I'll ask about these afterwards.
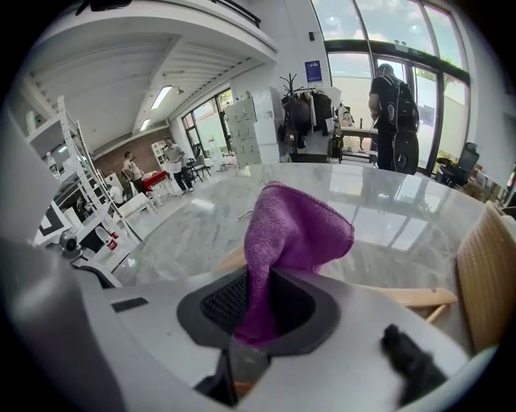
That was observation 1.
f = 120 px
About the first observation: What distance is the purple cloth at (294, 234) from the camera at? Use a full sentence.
The scene depth at the purple cloth at (294, 234) is 87 mm.
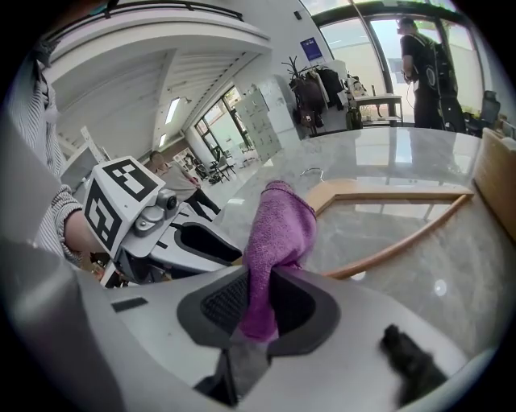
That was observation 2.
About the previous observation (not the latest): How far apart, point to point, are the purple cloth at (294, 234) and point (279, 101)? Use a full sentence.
The distance separating the purple cloth at (294, 234) and point (279, 101) is roughly 3158 mm.
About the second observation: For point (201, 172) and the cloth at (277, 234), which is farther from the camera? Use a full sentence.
From the camera's viewpoint, the farther of point (201, 172) and the cloth at (277, 234) is point (201, 172).
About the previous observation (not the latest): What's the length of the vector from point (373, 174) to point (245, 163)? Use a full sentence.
Measured point to point, point (373, 174) and point (245, 163) are 3361 mm apart.
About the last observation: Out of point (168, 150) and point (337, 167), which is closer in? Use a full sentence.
Measured from the camera, the closer of point (168, 150) and point (337, 167) is point (337, 167).
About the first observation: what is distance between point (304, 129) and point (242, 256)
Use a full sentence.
Measured in 3D, the distance from point (304, 129) to point (242, 256) is 2547 mm.
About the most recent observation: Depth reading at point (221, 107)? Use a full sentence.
Seen from the camera, point (221, 107) lies at a depth of 3561 mm.
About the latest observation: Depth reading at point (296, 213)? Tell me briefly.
Along the camera's viewing axis, point (296, 213) is 100 mm out.
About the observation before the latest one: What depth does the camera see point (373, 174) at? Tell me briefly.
Point (373, 174) has a depth from the camera of 278 mm.
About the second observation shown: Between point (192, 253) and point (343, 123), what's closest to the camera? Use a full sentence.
Comparing point (192, 253) with point (343, 123), the nearer to the camera is point (192, 253).
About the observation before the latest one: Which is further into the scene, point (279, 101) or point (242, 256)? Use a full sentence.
Comparing point (242, 256) and point (279, 101), the more distant object is point (279, 101).
